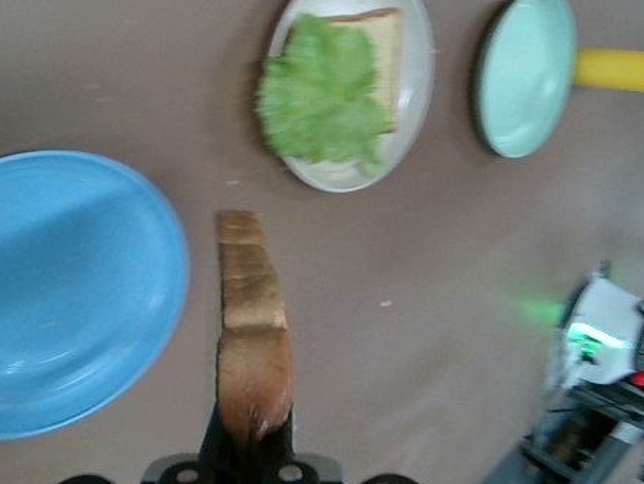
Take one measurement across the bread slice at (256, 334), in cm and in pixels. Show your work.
Physical span ≈ 1.6 cm
Edge pixels: (222, 334), (288, 334)
Span in pixels = 288 - 222 = 66 px
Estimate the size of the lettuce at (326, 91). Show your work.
Physical span ≈ 11.0 cm
Edge pixels: (313, 162), (338, 26)
Span in pixels = √((338 - 313)² + (162 - 26)²) = 138 px
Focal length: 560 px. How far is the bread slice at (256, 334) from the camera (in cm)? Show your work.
Depth = focal length × physical span / span in pixels = 560 × 1.6 / 66 = 13.6 cm
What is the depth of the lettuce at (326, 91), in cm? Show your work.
Depth = focal length × physical span / span in pixels = 560 × 11.0 / 138 = 44.6 cm
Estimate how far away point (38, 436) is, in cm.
41.7
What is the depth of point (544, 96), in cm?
74.0
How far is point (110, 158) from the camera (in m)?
0.40
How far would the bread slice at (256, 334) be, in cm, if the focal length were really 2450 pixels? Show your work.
Depth = focal length × physical span / span in pixels = 2450 × 1.6 / 66 = 59.4 cm
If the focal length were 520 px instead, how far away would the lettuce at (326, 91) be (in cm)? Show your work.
Depth = focal length × physical span / span in pixels = 520 × 11.0 / 138 = 41.4 cm
